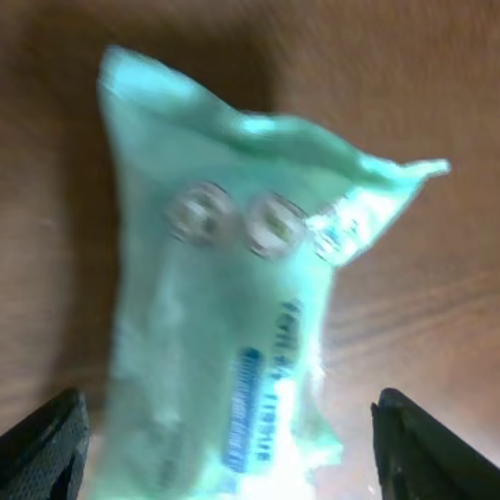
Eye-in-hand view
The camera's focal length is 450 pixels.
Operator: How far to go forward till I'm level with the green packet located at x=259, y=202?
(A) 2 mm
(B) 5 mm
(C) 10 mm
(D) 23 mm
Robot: (D) 23 mm
